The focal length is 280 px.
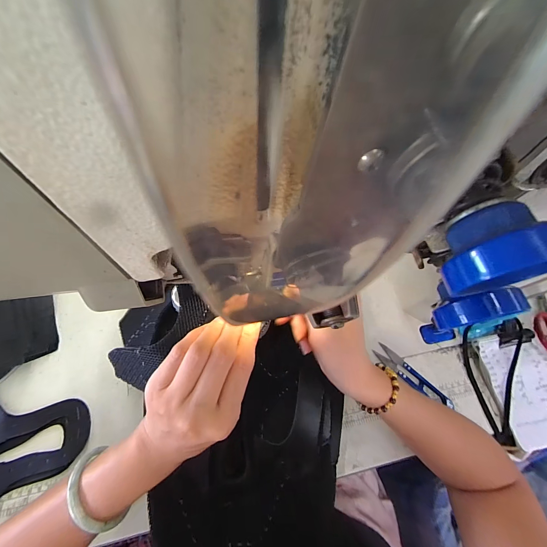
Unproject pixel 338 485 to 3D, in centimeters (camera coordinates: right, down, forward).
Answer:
(11.1, 36.1, 47.8)

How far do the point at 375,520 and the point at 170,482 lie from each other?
14.65 inches

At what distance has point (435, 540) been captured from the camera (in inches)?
18.15

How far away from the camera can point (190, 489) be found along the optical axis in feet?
0.942

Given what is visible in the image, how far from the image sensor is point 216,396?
0.594 ft

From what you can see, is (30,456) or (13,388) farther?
(13,388)

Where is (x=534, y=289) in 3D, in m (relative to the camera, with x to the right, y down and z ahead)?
(0.458, 0.028, 0.492)

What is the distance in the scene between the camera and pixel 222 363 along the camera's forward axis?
0.178 meters

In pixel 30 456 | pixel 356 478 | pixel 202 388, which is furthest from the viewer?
pixel 356 478

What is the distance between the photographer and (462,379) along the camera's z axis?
0.404m

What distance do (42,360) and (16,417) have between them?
7.3 centimetres

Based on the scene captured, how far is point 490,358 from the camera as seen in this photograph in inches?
16.12

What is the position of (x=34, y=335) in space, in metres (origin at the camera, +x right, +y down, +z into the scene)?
(-0.321, 0.083, 0.377)

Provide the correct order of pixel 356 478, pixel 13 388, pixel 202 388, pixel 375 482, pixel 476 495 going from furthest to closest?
pixel 375 482 → pixel 356 478 → pixel 13 388 → pixel 476 495 → pixel 202 388

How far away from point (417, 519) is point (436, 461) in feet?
1.280

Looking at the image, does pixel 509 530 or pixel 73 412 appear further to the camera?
pixel 73 412

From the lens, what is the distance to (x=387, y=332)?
0.428 metres

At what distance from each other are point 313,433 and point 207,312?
194mm

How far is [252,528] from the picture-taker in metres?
0.274

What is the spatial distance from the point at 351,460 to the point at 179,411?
0.891ft

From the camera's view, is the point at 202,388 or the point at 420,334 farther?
the point at 420,334

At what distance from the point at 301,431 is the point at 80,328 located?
0.350 metres

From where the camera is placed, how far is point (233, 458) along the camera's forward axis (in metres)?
0.298
